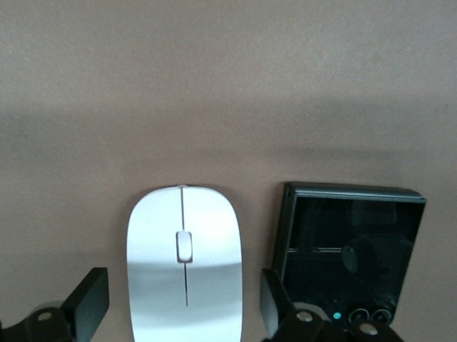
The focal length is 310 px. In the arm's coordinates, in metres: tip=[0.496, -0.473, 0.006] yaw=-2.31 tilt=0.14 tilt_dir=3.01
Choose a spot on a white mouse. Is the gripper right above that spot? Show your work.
White mouse: at (185, 274)
Where the gripper would land: (183, 290)
Offset right in the image ≈ 0.001 m
Offset up in the image ≈ 0.014 m
Image right, in the arm's axes = (cos(yaw), sin(yaw)) = (cos(-2.31), sin(-2.31)) = (-0.674, -0.739)
Image up, in the arm's axes = (-sin(yaw), cos(yaw)) = (0.739, -0.674)
Move = offset right × image right + offset up × image up = 0.001 × (-0.674, -0.739) + 0.014 × (0.739, -0.674) = (0.010, -0.010) m
Goal = tip + move = (0.496, -0.473) + (0.010, -0.010) = (0.506, -0.483) m
Distance to move = √(0.010² + (-0.010)²) = 0.014 m
Lined up (within 0.02 m)? 0.014 < 0.02, so yes
